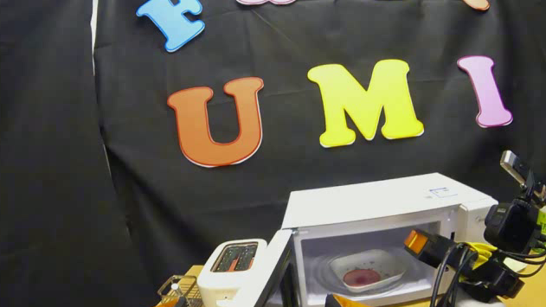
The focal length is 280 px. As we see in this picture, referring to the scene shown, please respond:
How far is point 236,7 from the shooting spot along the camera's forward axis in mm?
823

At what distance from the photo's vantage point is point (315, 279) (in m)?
0.557

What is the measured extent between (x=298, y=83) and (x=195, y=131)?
355 millimetres

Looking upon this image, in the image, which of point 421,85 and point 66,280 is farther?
point 421,85

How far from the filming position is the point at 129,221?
0.802m

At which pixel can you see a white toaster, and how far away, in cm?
[228, 268], 46.2 cm

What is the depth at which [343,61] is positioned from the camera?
2.651 feet

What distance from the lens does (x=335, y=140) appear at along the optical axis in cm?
80.6

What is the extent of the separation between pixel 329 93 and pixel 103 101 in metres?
0.748

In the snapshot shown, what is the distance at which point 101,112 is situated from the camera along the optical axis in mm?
813

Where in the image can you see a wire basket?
(177,290)

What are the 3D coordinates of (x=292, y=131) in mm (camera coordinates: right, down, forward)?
(56, -76, 812)

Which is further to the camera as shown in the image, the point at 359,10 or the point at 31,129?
the point at 359,10

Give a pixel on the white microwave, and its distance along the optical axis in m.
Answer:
(394, 201), 0.469 m

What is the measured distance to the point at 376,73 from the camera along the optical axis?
0.796 m

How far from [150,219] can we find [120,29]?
802 millimetres

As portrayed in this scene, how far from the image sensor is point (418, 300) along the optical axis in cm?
43.5

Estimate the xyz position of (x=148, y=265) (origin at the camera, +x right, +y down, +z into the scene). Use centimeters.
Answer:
(-43.8, 43.4, 82.3)

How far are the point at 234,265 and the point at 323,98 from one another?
1.931ft
